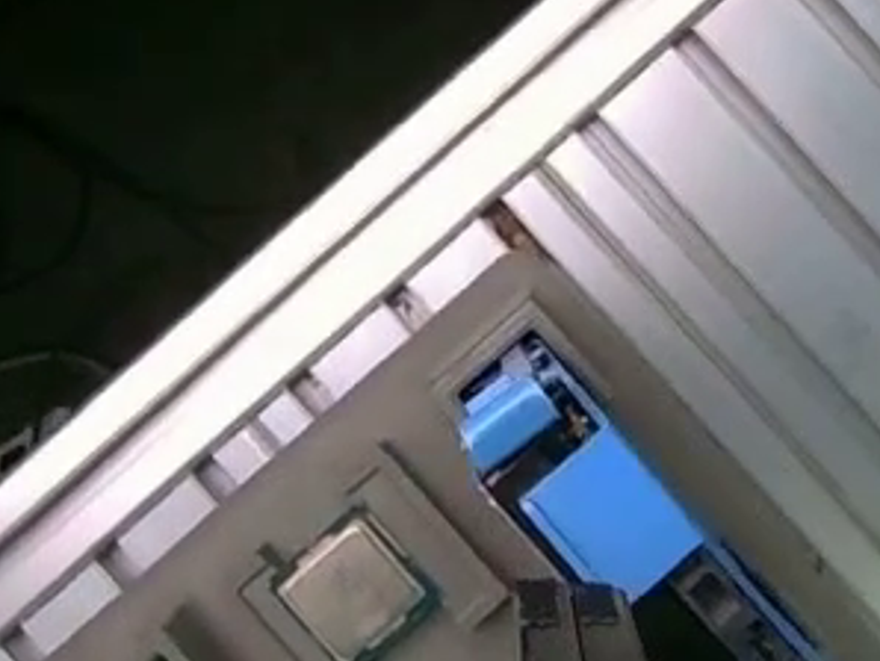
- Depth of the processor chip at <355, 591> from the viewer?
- 33.7 centimeters
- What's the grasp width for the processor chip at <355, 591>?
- 3.3 centimeters
